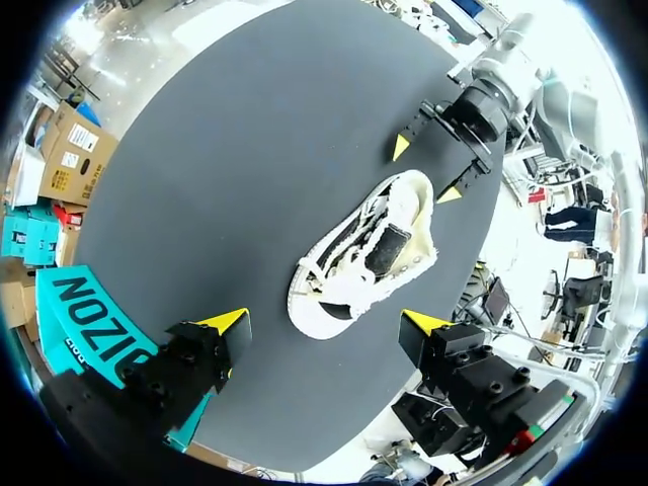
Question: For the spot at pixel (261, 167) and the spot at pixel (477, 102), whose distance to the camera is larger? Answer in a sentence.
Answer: Ranking the spot at pixel (261, 167) and the spot at pixel (477, 102) by depth, the farther comes out as the spot at pixel (261, 167).

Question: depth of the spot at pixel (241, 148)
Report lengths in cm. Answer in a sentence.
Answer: The photo places the spot at pixel (241, 148) at a depth of 27.0 centimetres.

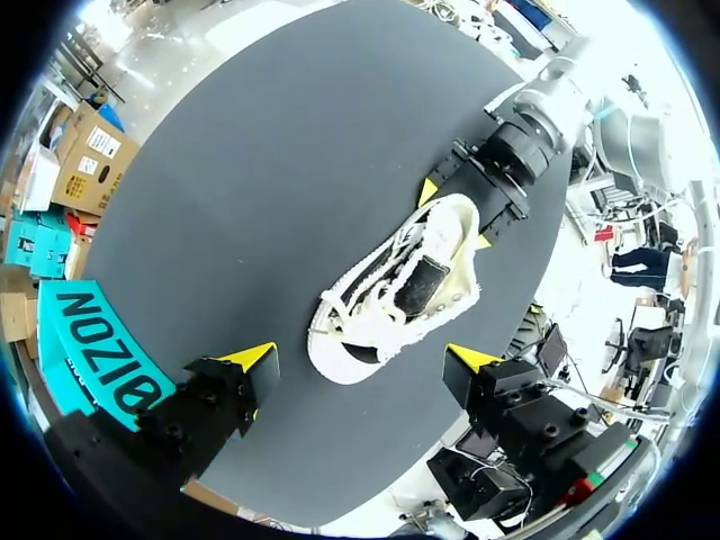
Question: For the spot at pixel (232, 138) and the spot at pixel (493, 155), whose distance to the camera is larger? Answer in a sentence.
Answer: Ranking the spot at pixel (232, 138) and the spot at pixel (493, 155) by depth, the farther comes out as the spot at pixel (232, 138).

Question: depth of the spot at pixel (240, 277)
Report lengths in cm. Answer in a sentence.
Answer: The photo places the spot at pixel (240, 277) at a depth of 26.3 centimetres.

